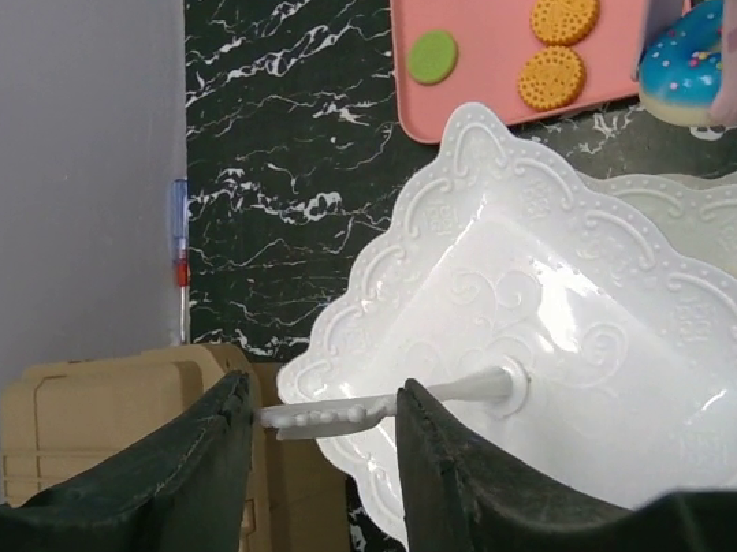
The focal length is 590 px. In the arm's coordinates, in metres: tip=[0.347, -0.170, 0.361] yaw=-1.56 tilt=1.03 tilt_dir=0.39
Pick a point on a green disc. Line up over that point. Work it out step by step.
Green disc: at (434, 53)
Spot straight below the gripper: (570, 359)
Error right in the picture ~ -0.102 m
Error up in the picture ~ 0.256 m
Picture right, in the arm's axes = (cos(yaw), sin(yaw)) = (cos(-1.56), sin(-1.56)) = (0.011, -1.000)
Picture up, in the arm's axes = (-sin(yaw), cos(yaw)) = (1.000, 0.011)
Move = error right * picture right + error up * picture up = -0.102 * (0.011, -1.000) + 0.256 * (1.000, 0.011) = (0.255, 0.105) m
Target = tip + move = (0.347, -0.170) + (0.255, 0.105) = (0.602, -0.065) m
Distance to move = sqrt(0.255**2 + 0.105**2) = 0.276 m
Lined up already (within 0.02 m)? 0.276 >= 0.02, so no
